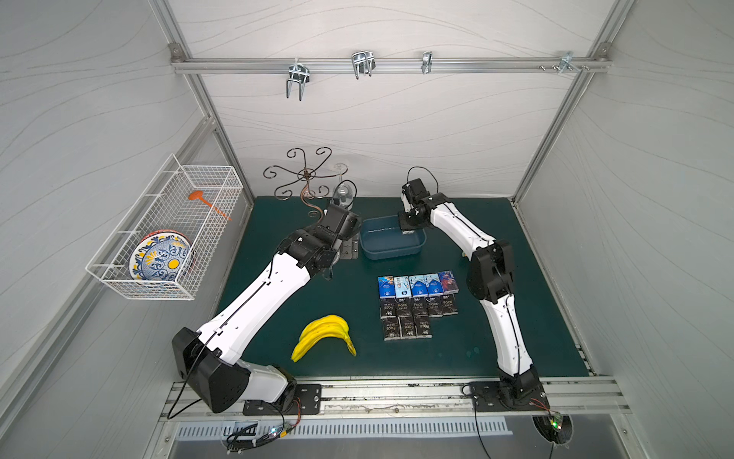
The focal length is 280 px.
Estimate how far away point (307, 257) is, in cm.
48.7
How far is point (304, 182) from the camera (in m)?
0.86
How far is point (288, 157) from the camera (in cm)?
90.7
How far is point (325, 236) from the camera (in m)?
0.56
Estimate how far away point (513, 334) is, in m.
0.65
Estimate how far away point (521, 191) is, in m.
1.21
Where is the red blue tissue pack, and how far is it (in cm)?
(447, 277), 95.9 cm
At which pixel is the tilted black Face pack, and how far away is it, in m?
(408, 324), 0.863 m
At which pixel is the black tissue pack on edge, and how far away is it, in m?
(391, 326), 0.856 m
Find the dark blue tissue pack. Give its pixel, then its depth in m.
(386, 284), 0.944 m
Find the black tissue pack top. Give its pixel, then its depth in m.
(449, 305), 0.905 m
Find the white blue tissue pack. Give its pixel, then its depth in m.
(403, 289), 0.932 m
